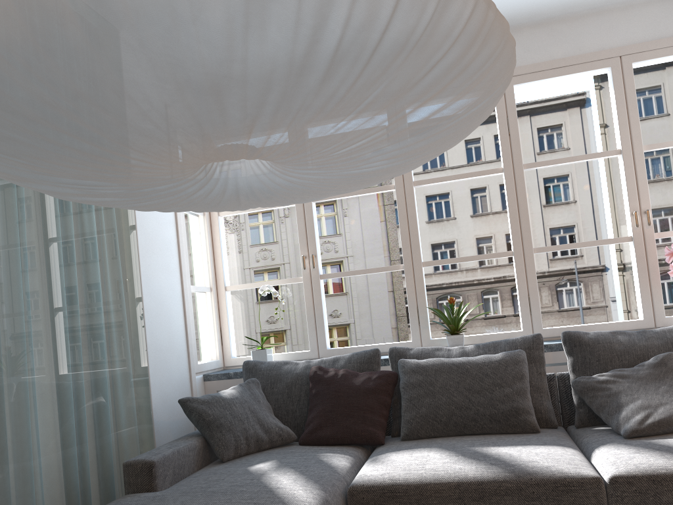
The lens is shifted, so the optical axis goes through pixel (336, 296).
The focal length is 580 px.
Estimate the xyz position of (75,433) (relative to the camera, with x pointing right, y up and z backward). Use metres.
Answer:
(-1.13, -0.60, -2.52)

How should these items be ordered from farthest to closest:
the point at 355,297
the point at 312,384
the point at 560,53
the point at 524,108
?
1. the point at 355,297
2. the point at 524,108
3. the point at 560,53
4. the point at 312,384

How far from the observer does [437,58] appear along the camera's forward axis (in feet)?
3.66

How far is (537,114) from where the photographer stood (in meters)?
54.1

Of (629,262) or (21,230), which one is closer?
(21,230)

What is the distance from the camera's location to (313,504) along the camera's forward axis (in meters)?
2.05

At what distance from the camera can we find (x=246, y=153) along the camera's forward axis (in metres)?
1.33

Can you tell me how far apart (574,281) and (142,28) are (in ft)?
185

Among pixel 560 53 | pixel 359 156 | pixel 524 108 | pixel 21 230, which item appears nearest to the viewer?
pixel 359 156

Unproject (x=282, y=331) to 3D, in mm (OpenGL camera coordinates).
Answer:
(-5848, -3875, -63457)

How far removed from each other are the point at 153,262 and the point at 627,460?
8.35 feet

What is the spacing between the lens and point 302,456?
272 cm

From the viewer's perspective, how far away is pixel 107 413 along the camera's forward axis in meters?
2.75

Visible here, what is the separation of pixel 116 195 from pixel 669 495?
2046 millimetres

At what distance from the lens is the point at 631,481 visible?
6.74 feet

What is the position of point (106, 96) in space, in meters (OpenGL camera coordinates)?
(-0.41, 0.36, -1.04)

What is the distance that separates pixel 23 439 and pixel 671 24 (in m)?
4.05

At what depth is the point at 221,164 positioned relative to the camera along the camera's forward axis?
1.61 metres

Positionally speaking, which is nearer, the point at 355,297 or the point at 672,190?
the point at 672,190

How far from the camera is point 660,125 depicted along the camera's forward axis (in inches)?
1850

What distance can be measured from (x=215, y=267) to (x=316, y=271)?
28.8 inches

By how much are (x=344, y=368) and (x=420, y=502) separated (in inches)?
43.4
